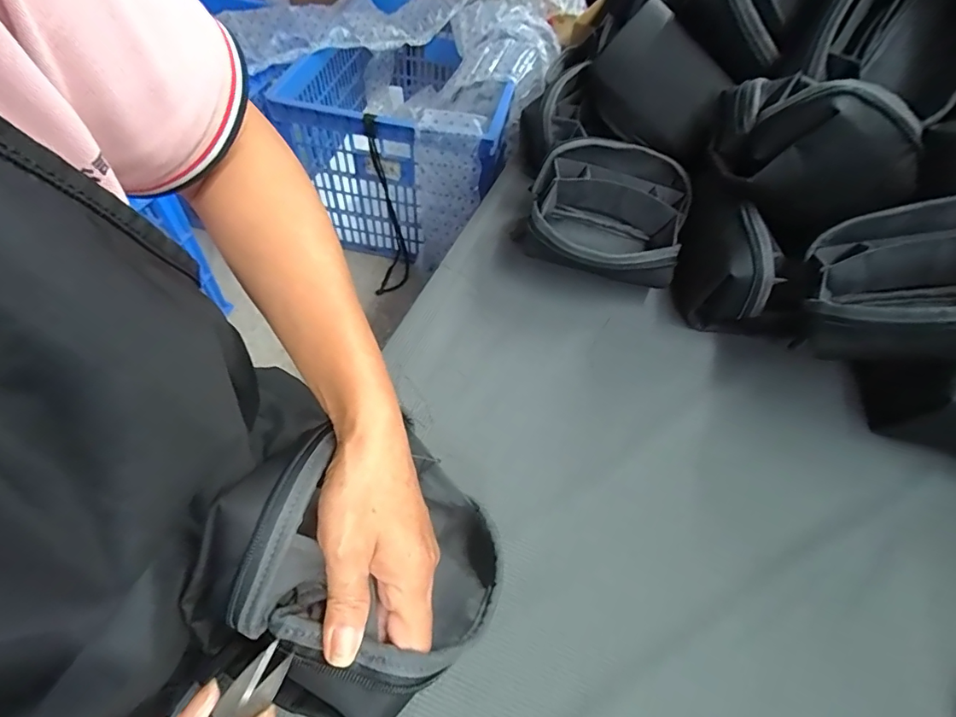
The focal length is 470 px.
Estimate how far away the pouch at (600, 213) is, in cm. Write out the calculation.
Edge pixels: (533, 185), (682, 226)
Actual span ~ 16.9 cm
Span in the image = sqrt((682 - 533)**2 + (226 - 185)**2) = 155 px
Depth = focal length * actual span / span in the image = 470 * 16.9 / 155 = 51.2 cm
